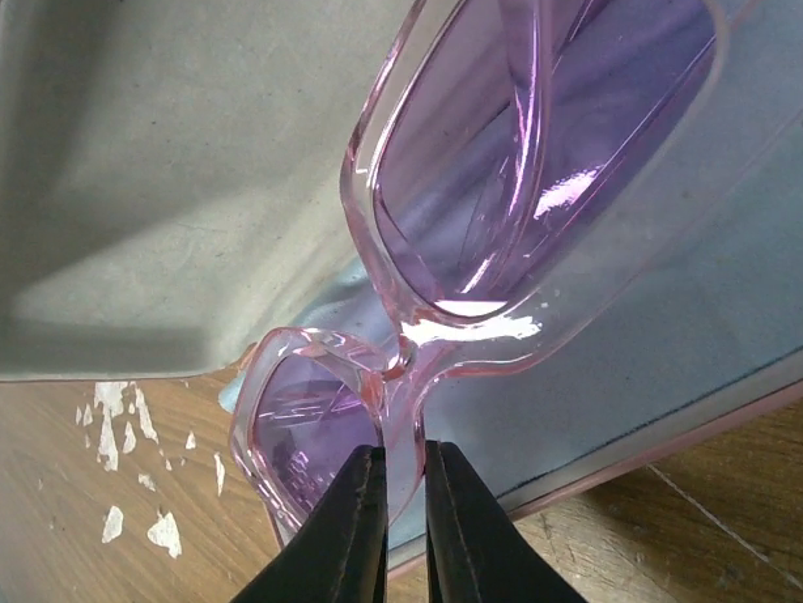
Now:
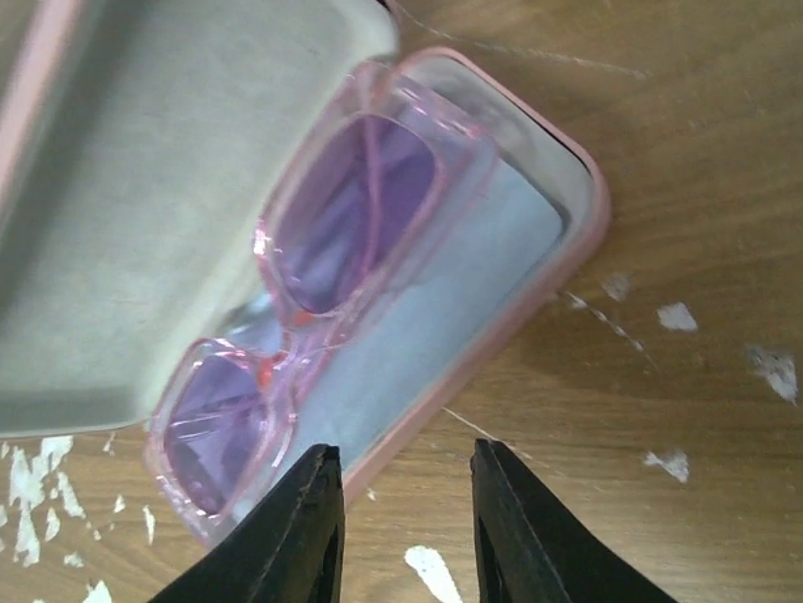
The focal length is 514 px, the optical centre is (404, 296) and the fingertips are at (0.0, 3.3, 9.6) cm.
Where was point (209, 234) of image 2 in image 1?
[314, 143]
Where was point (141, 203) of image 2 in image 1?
[220, 87]
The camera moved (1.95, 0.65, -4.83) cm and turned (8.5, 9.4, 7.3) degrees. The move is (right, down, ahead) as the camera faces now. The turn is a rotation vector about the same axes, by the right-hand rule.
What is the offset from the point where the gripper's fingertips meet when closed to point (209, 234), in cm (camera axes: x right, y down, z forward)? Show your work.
In image 1: (314, 143)
Lens distortion: small
Without the rotation = (314, 143) rotated by (-8.5, -9.4, -7.3) degrees = (214, 236)
Shift in x = 214 − 209 = 5 px, too small to triangulate
Depth ≈ 15.3 cm
Right of the camera = (x − centre x) × depth / focal length = (209 − 404) × 15.3 / 514 = -5.8 cm
Down from the camera = (y − centre y) × depth / focal length = (234 − 296) × 15.3 / 514 = -1.8 cm
From the fingertips = (right, down, depth) − fingertips = (-5.8, -1.8, 15.3) − (0.0, 3.3, 9.6) = (-5.8, -5.1, 5.7) cm
If I closed now, would that point be between the fingertips? no
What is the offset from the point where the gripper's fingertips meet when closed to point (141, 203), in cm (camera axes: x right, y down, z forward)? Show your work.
In image 1: (220, 87)
Lens distortion: small
Without the rotation = (220, 87) rotated by (-8.5, -9.4, -7.3) degrees = (107, 189)
Shift in x = 107 − 141 = -34 px
Pixels from centre = 107 − 404 = -297 px
Depth = (focal length × move right − pixels from centre × move ahead) / shift = (514 × 1.95 − (-297) × (-4.83)) / (-34) = (1002.3 − 1434.51) / (-34) = -432.21 / (-34) = 12.7 cm
Right of the camera = (x − centre x) × depth / focal length = (141 − 404) × 12.7 / 514 = -6.5 cm
Down from the camera = (y − centre y) × depth / focal length = (203 − 296) × 12.7 / 514 = -2.3 cm
From the fingertips = (right, down, depth) − fingertips = (-6.5, -2.3, 12.7) − (0.0, 3.3, 9.6) = (-6.5, -5.6, 3.1) cm
If I closed now, would that point be between the fingertips? no
